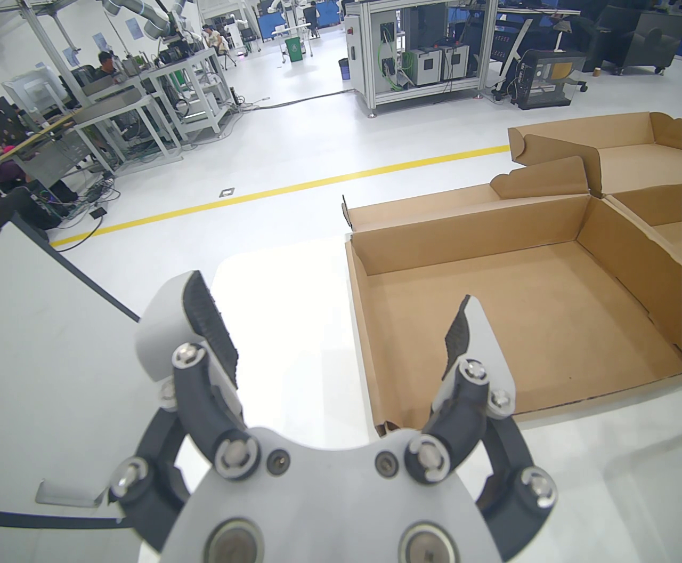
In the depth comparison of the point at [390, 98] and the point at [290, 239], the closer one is the point at [290, 239].
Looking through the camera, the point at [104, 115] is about 2.56 m away.
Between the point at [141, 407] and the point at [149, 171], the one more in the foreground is the point at [141, 407].
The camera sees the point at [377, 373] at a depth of 0.21 m.
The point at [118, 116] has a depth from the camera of 3.08 m.
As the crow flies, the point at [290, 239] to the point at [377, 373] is 1.47 m.
